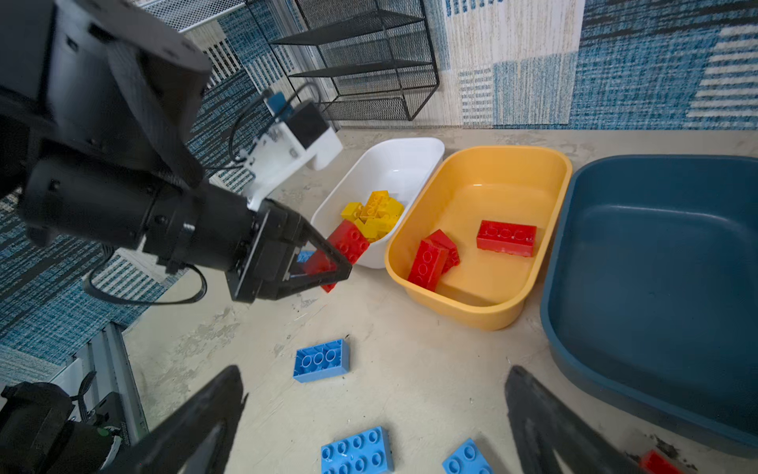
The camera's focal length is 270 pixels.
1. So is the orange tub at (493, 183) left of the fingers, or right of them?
right
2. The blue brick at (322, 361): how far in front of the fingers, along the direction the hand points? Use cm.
That'd be 15.8 centimetres.
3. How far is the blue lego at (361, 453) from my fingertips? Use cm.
20.5 centimetres, roughly.
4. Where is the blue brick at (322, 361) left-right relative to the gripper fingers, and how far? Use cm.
6.4 centimetres to the left.
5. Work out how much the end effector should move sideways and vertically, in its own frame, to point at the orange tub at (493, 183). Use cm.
The gripper should go 18.3 centimetres to the right and 3.0 centimetres down.
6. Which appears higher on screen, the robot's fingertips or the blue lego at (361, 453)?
In the image, the robot's fingertips appear higher than the blue lego at (361, 453).
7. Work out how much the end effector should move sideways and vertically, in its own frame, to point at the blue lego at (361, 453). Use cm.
Aligning the claw with the blue lego at (361, 453) in the gripper's frame takes 1.3 centimetres to the left and 19.1 centimetres down.
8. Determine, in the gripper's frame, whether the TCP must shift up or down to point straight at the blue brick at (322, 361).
Go down.
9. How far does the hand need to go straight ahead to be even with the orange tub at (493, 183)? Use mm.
Looks like 345 millimetres.
